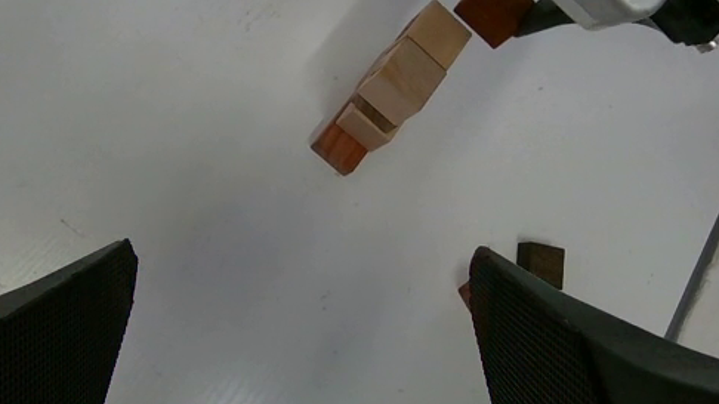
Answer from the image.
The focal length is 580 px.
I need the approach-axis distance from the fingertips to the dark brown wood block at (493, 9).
6.7 in.
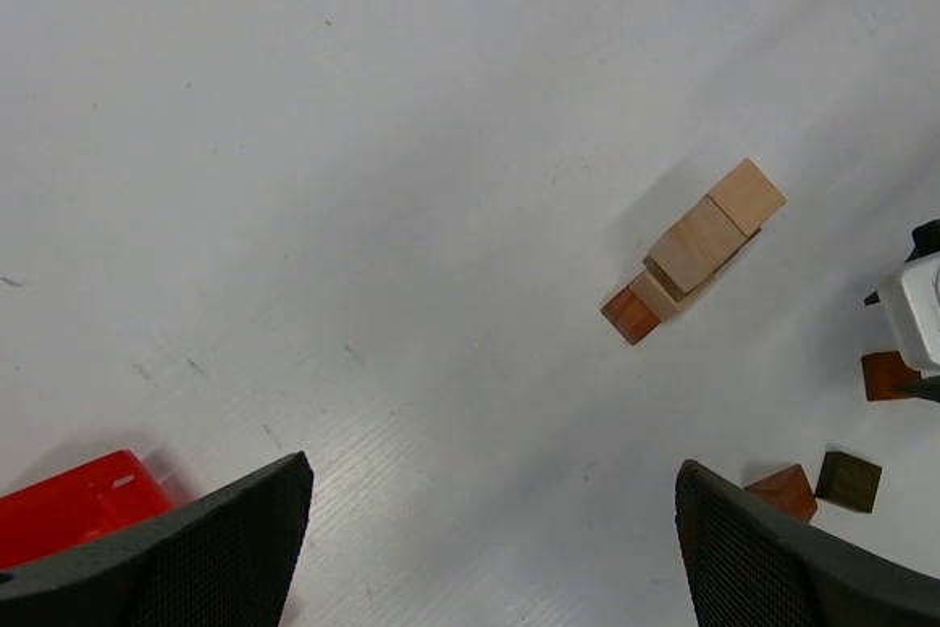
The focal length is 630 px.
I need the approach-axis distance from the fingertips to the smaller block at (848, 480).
4.7 in.
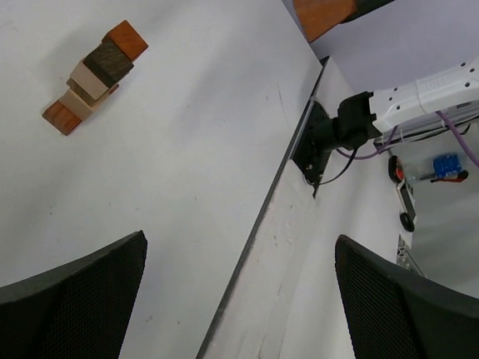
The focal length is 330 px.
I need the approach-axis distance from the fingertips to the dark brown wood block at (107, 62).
7.5 in.
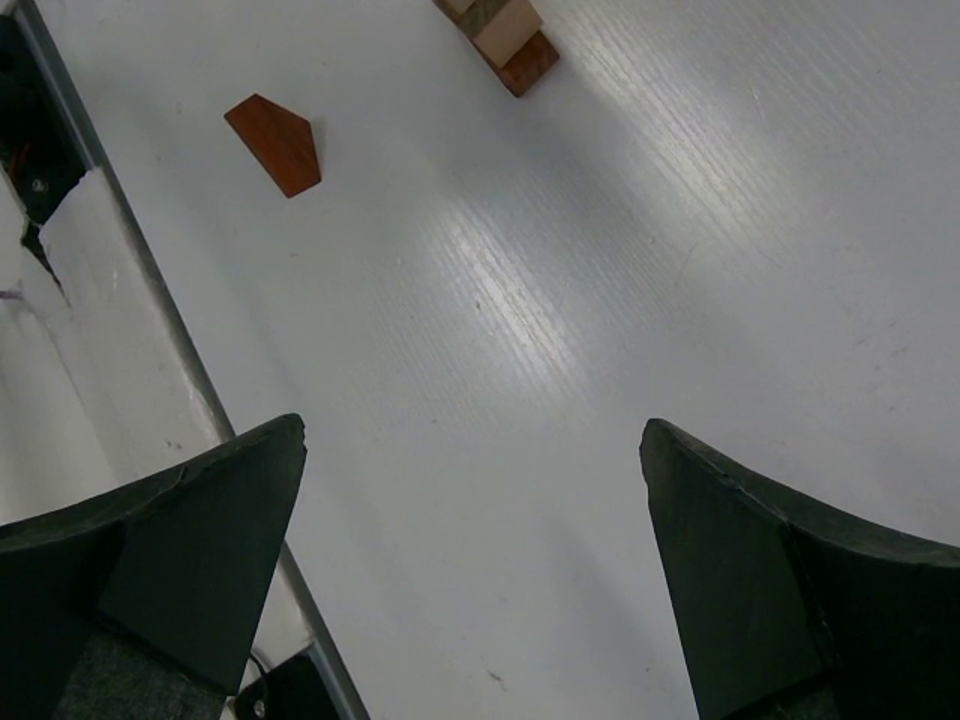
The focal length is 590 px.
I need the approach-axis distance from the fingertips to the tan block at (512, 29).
8.4 in.
